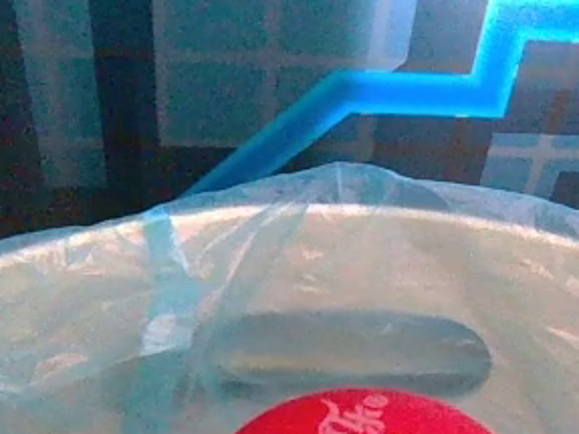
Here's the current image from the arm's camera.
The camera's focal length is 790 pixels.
<question>how about the surface at (x=424, y=289), is it farther than 20 centimeters from the camera</question>
<answer>No.</answer>
<question>how about the surface at (x=216, y=150), is it farther than 10 centimeters from the camera</question>
<answer>Yes.</answer>
<question>how about the surface at (x=567, y=362), is it farther than 7 centimeters from the camera</question>
<answer>Yes.</answer>
<question>how about the surface at (x=166, y=152), is it farther than 20 centimeters from the camera</question>
<answer>Yes.</answer>
<question>how about the surface at (x=249, y=19), is it farther than 50 centimeters from the camera</question>
<answer>No.</answer>
<question>how about the surface at (x=571, y=354), is it farther than 30 centimeters from the camera</question>
<answer>No.</answer>
<question>Estimate the camera's range to the surface at (x=343, y=13). Use a full sentence.</question>
<answer>In camera coordinates, the surface at (x=343, y=13) has a depth of 27.8 centimeters.</answer>
<question>how far is the surface at (x=166, y=152) from the surface at (x=216, y=150) in real life
Use a full sentence.</question>
<answer>The surface at (x=216, y=150) and the surface at (x=166, y=152) sit about 1.9 centimeters from each other.</answer>
